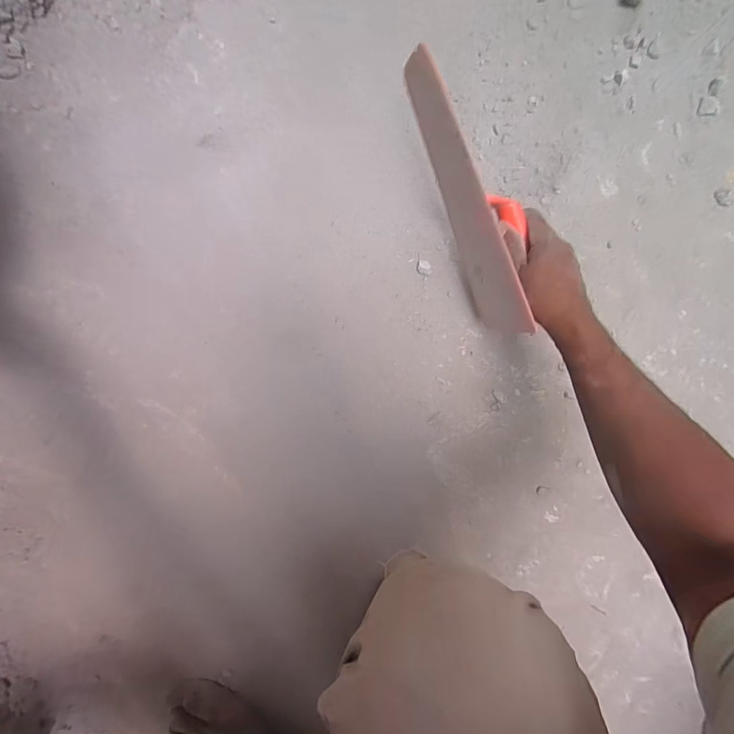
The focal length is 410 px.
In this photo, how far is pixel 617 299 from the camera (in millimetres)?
584

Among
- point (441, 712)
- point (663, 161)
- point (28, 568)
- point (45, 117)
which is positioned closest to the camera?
point (441, 712)

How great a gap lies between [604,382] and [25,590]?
0.720m

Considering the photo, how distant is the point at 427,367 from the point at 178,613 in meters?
0.476

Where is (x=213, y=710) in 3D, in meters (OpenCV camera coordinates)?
(-0.200, 0.446, 0.537)

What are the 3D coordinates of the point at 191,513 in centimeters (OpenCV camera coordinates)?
(-23.1, 19.2, 54.3)

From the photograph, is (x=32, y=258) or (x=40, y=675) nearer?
(x=32, y=258)

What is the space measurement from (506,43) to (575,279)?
34.6 cm

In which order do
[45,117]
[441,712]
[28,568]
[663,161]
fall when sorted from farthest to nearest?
[663,161] → [28,568] → [45,117] → [441,712]

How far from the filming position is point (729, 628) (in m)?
0.239

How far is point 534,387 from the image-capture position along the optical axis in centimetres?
58.7

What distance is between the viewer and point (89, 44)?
1.554 ft

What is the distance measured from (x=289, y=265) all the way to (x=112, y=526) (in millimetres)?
405

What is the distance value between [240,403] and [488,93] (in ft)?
1.695

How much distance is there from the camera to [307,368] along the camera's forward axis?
21.49 inches

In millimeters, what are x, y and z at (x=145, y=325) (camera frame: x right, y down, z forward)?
(-272, -52, 507)

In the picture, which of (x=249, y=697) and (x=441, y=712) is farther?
(x=249, y=697)

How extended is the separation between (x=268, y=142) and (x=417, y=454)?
17.55 inches

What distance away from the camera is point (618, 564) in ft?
2.062

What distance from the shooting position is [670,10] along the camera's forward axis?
546mm

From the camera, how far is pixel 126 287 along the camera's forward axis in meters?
0.501

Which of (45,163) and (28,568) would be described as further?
(28,568)

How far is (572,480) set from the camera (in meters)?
0.602
